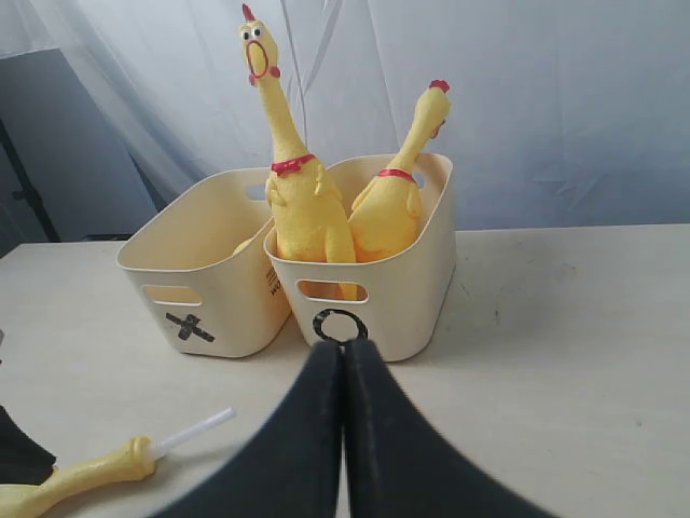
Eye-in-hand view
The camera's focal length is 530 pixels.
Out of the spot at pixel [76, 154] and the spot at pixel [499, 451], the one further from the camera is the spot at pixel [76, 154].
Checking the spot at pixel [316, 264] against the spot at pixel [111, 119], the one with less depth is the spot at pixel [316, 264].
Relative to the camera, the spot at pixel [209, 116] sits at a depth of 97 centimeters.
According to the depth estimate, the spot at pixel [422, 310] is 55 centimeters from the camera.
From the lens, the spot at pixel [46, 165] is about 132 centimeters away.
